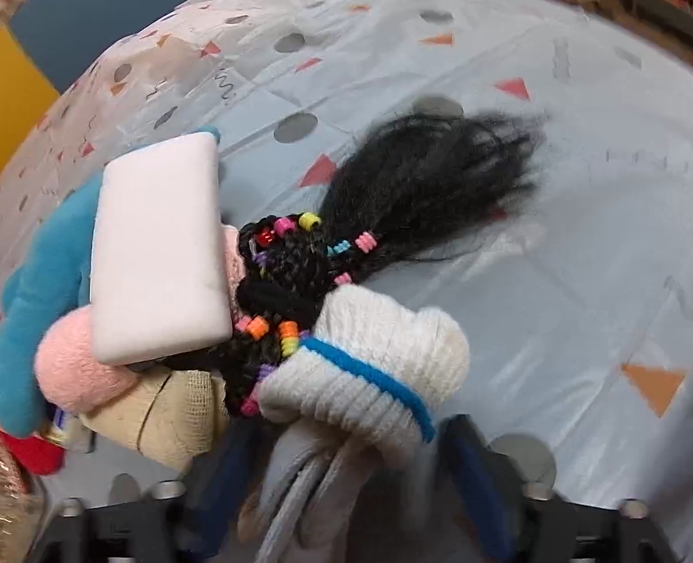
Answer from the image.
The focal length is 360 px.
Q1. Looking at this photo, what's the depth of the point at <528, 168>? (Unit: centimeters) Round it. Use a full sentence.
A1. The range from the camera to the point at <528, 168> is 16 centimeters.

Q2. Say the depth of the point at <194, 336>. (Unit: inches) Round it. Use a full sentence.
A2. Along the camera's viewing axis, the point at <194, 336> is 5 inches out.

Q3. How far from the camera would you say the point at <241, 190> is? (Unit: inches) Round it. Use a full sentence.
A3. The distance from the camera to the point at <241, 190> is 8 inches.

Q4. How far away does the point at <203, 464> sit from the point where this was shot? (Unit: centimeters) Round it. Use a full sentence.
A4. In this image, the depth of the point at <203, 464> is roughly 8 centimeters.

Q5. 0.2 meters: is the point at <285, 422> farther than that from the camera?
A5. Nope.

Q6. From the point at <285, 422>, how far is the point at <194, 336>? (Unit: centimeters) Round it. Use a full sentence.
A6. The estimated distance from the point at <194, 336> to the point at <285, 422> is 5 centimeters.

